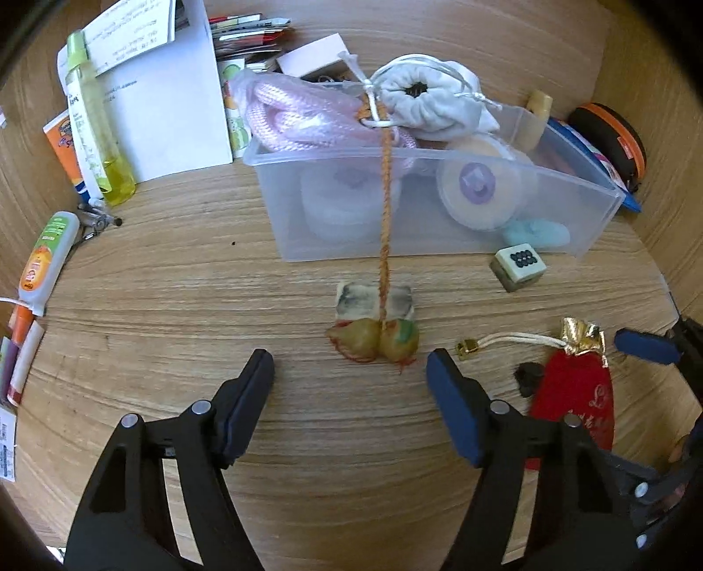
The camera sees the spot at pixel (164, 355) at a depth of 4.8 in.
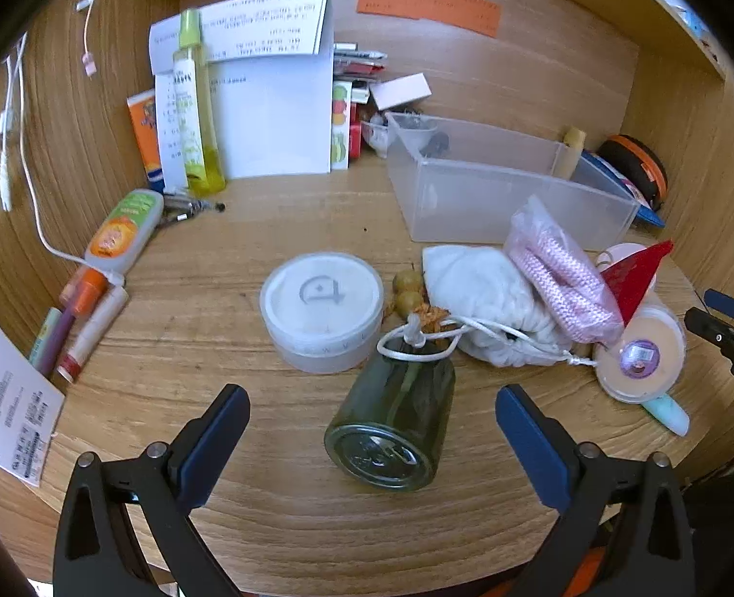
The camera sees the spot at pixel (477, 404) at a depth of 5.7 in.
